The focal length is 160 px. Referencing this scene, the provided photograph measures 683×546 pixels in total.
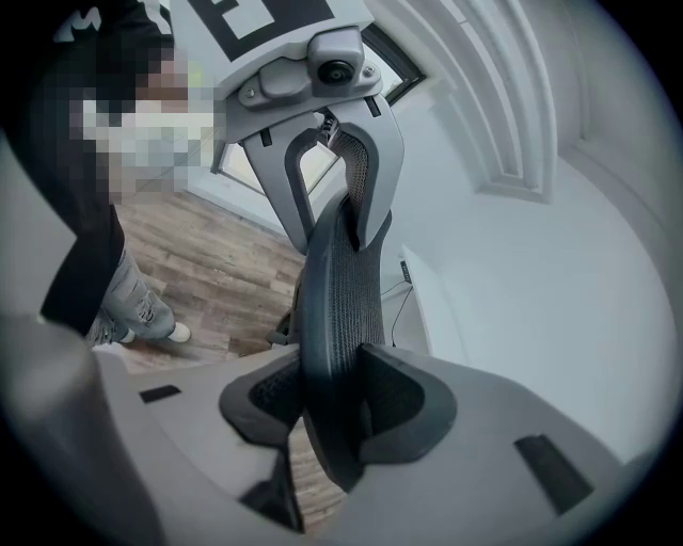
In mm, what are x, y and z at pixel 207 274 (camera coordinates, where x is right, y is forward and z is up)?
(-929, 932, -49)

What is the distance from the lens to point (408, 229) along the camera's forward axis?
1.636 meters

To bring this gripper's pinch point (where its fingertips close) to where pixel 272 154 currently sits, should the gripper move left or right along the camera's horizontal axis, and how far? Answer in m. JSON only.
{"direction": "left", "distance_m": 0.036}

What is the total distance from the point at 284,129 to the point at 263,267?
1.347m

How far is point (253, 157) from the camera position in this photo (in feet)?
0.276

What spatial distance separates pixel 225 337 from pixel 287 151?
3.804 ft

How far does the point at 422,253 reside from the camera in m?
1.483

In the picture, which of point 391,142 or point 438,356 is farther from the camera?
point 438,356

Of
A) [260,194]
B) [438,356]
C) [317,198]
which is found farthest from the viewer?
[260,194]

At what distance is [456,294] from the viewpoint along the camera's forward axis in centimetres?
111.4

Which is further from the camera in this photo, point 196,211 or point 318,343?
point 196,211

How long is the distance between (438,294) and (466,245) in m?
0.563

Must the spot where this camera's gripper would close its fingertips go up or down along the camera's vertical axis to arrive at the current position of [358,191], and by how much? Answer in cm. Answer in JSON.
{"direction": "up", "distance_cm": 10.9}

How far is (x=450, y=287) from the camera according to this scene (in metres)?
1.167

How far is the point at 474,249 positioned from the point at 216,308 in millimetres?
1986

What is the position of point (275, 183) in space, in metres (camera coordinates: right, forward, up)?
(-0.043, 0.094, 0.055)

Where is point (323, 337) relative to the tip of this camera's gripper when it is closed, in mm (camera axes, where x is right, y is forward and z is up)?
(-2, -23, 15)

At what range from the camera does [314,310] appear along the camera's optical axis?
0.296 feet

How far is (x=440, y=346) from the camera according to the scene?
2.259 feet

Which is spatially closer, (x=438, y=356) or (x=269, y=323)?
(x=438, y=356)

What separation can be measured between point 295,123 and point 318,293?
0.353 feet

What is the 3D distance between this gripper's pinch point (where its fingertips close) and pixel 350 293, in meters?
0.038

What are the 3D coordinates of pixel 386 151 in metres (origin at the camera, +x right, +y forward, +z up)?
(0.030, 0.089, 0.075)

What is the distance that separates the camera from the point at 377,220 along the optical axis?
0.112m

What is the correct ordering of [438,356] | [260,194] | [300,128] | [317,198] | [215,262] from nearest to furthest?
[300,128], [438,356], [215,262], [317,198], [260,194]

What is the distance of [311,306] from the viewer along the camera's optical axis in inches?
3.60

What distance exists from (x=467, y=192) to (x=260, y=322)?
211.6cm
